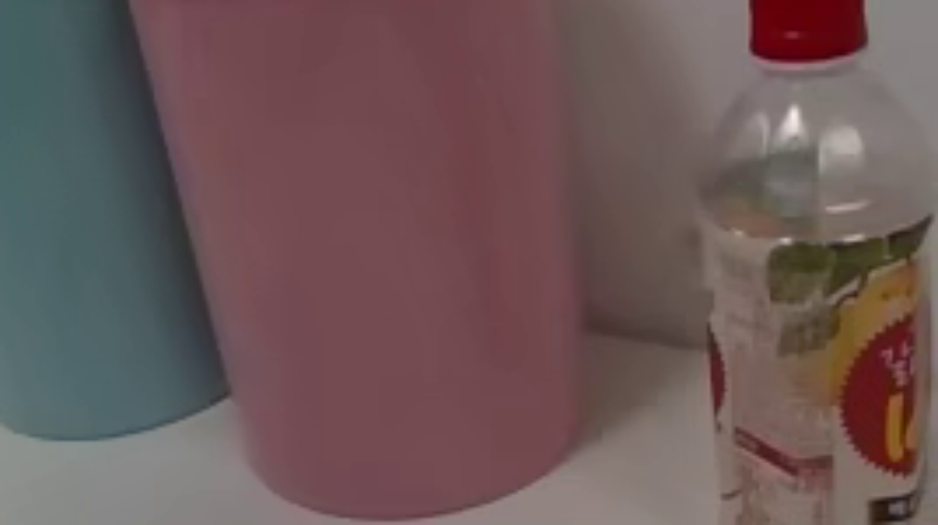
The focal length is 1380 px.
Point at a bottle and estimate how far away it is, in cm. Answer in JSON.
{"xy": [820, 327], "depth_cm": 39.3}
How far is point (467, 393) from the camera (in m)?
0.514
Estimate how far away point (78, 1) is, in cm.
54.5
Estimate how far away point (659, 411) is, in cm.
57.0
